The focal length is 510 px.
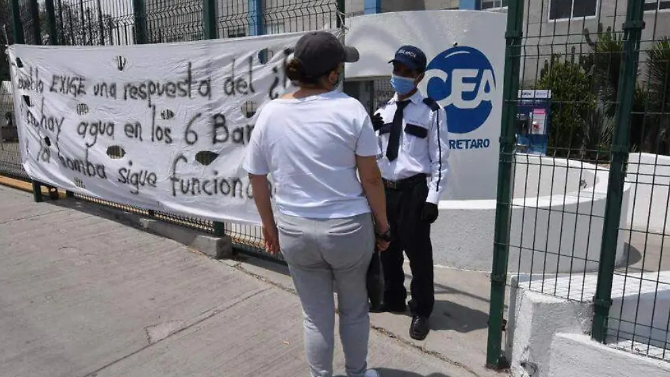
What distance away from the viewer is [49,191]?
6847 mm

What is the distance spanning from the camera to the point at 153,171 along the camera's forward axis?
16.4 ft

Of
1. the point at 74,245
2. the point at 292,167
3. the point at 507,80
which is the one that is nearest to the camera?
the point at 292,167

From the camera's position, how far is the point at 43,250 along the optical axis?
5030mm

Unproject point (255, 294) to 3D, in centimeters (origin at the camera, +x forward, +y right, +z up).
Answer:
(405, -63, -84)

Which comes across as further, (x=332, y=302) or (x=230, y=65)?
(x=230, y=65)

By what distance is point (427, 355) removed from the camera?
317 cm

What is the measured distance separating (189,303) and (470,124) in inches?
156

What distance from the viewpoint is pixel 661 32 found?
9.98 ft

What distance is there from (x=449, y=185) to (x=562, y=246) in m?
1.85

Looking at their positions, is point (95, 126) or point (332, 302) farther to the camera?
point (95, 126)

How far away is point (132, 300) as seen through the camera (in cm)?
397

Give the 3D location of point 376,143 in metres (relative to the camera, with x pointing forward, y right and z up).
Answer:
(2.30, 0.19, 0.20)

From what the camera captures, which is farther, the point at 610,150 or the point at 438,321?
the point at 438,321

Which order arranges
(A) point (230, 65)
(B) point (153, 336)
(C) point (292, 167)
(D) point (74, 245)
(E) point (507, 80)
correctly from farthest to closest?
(D) point (74, 245) > (A) point (230, 65) > (B) point (153, 336) > (E) point (507, 80) > (C) point (292, 167)

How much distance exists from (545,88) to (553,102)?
0.21 metres

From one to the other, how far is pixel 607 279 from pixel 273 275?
270 cm

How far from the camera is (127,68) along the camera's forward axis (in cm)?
507

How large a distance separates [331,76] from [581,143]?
1901 millimetres

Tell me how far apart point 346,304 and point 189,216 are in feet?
9.38

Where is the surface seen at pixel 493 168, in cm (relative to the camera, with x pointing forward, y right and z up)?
(638, 201, 25)

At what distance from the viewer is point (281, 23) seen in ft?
14.7

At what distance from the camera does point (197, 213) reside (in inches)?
186
